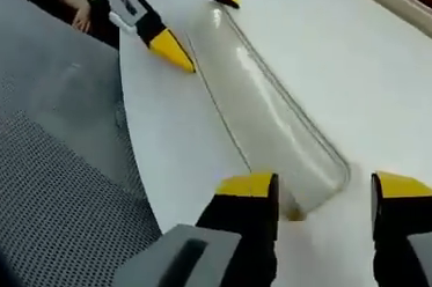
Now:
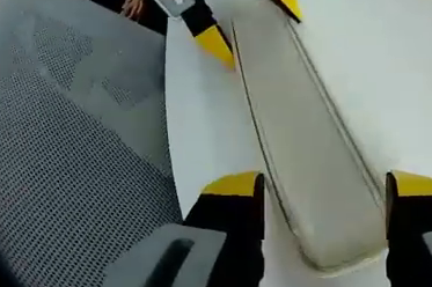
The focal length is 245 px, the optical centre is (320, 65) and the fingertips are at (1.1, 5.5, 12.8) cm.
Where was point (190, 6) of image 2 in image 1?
[143, 15]
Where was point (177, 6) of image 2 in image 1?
[132, 16]
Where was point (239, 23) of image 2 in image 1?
[189, 29]
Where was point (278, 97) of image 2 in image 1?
[235, 90]
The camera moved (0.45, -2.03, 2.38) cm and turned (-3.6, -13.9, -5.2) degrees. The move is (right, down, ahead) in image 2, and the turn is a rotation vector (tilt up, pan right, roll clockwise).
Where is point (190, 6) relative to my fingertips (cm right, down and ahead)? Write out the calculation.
In image 1: (143, 15)
Lens distortion: too large to triangulate
Depth by eye ≈ 16.7 cm
Right of the camera ≈ -10.0 cm
Down from the camera ≈ -4.5 cm
Offset = (right, down, depth) − fingertips = (-10.0, -4.5, 16.7) − (1.1, 5.5, 12.8) = (-11.1, -10.0, 3.9) cm
Between the fingers? no
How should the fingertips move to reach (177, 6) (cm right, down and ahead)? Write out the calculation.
In image 1: (132, 16)
Lens distortion: too large to triangulate
Depth by eye ≈ 16.4 cm
Right of the camera ≈ -11.1 cm
Down from the camera ≈ -4.6 cm
Offset = (right, down, depth) − fingertips = (-11.1, -4.6, 16.4) − (1.1, 5.5, 12.8) = (-12.2, -10.1, 3.6) cm
Between the fingers? no
